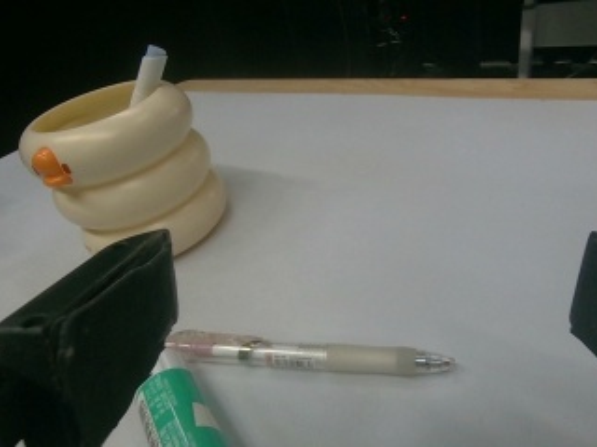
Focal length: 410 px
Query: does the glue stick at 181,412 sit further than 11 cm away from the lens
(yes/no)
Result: Yes.
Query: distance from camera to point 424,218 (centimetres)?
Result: ~24.9 cm.
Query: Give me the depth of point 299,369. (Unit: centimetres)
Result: ~18.5 cm.
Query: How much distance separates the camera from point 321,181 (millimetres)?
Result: ~315 mm.
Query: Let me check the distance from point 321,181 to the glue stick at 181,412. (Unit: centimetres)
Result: ~19.7 cm.
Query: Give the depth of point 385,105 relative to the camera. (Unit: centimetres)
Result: ~40.3 cm.
